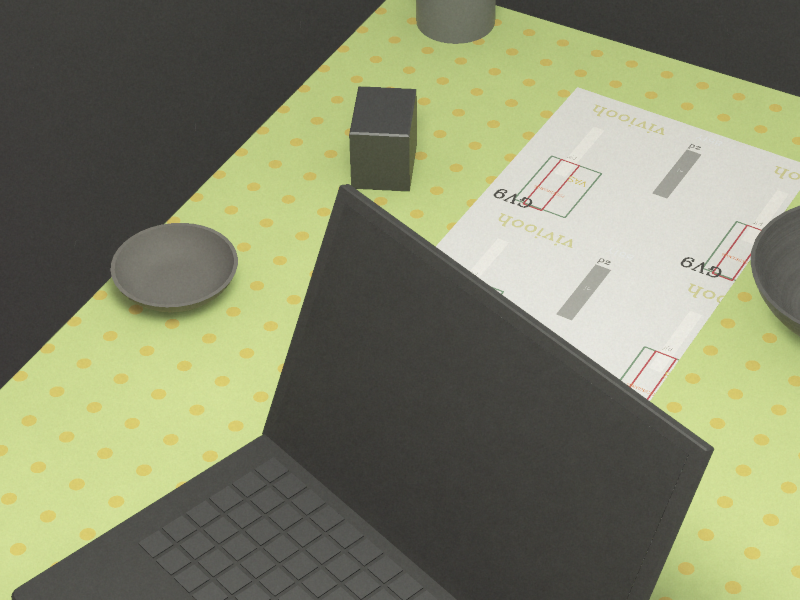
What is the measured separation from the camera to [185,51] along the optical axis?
3301mm

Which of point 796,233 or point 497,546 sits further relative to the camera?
point 796,233

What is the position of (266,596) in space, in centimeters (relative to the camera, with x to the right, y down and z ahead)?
(-8.3, 18.4, 123.3)

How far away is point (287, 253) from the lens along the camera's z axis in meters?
1.49

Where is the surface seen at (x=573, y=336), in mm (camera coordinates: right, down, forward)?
(124, 26, 1420)

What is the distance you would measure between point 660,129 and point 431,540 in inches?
19.51

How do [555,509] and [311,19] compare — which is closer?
[555,509]

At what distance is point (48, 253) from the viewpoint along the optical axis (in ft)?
9.61

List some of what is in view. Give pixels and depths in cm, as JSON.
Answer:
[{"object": "block", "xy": [383, 138], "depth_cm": 150.8}]

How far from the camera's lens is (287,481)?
130.4cm

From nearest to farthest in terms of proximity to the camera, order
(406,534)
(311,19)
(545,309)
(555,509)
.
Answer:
1. (555,509)
2. (406,534)
3. (545,309)
4. (311,19)

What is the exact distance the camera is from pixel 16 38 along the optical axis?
131.28 inches

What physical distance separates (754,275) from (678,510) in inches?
13.26

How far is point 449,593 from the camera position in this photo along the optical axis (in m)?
1.24

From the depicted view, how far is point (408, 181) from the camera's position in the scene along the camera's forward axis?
5.032 ft

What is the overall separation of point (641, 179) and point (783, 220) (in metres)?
0.14

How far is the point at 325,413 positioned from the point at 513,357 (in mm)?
171

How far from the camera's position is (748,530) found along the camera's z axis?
50.58 inches
